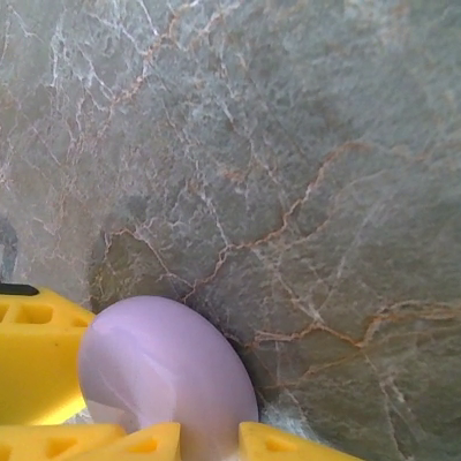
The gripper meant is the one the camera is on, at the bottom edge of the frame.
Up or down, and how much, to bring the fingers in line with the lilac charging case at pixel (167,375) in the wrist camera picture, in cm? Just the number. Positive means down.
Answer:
-1.4
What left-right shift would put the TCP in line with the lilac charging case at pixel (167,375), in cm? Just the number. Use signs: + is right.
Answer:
-0.9
